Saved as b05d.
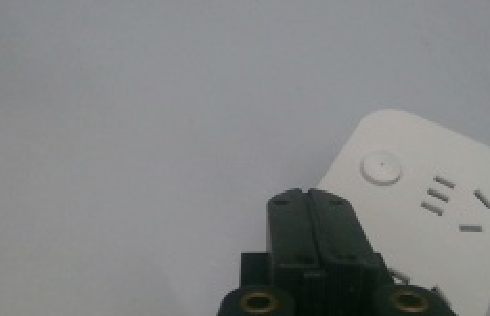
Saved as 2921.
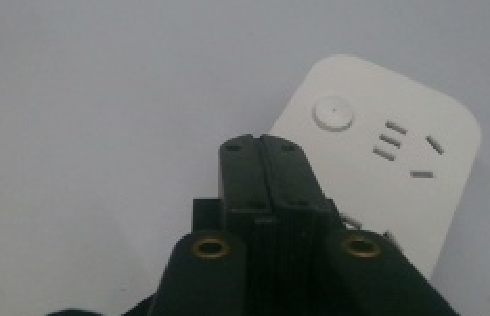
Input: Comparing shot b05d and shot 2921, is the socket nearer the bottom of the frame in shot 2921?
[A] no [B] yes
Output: [A]
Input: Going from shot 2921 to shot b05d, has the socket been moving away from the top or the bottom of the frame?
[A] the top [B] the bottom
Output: [A]
